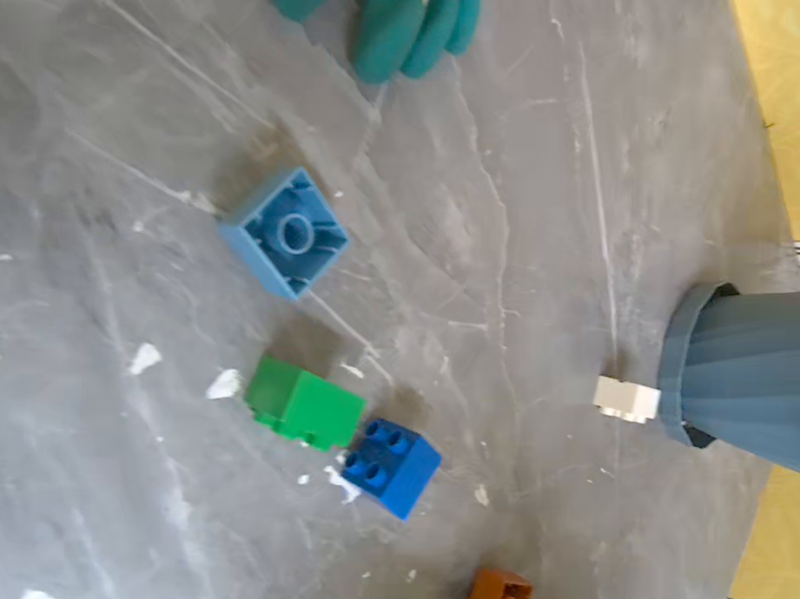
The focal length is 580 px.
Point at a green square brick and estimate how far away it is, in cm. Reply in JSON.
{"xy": [299, 404], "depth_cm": 20.9}
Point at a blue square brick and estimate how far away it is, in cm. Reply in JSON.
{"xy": [392, 465], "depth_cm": 25.0}
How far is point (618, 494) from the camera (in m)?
0.457
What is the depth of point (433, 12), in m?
0.228
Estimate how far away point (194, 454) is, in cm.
21.7
